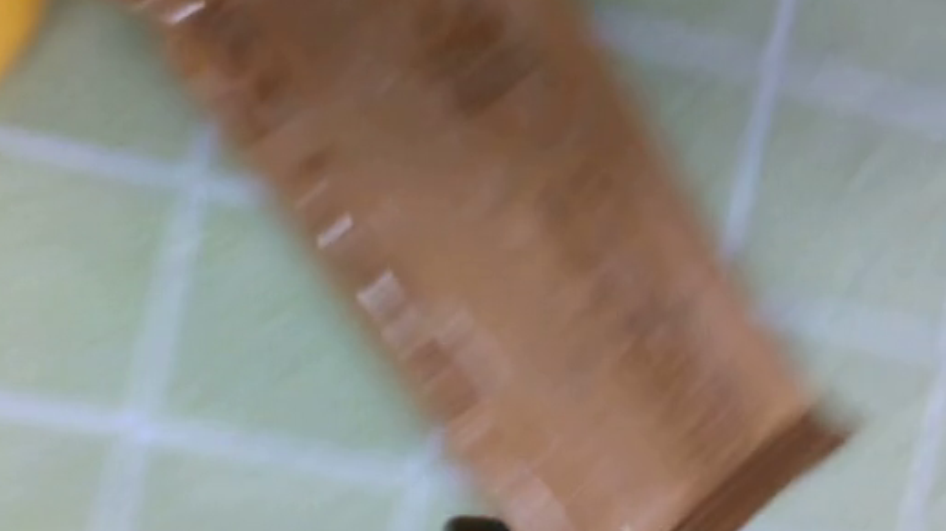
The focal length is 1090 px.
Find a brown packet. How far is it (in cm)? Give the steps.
Location: (370, 26)
Edges: (348, 295), (627, 103)
Size in the image = √((627 - 348)² + (295 - 103)²) = 339 px
Actual size ≈ 5.8 cm
Distance = focal length × actual size / size in the image = 1090 × 5.8 / 339 = 18.6 cm
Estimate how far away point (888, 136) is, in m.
0.204
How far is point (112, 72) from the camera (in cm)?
17.7
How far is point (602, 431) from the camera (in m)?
0.184
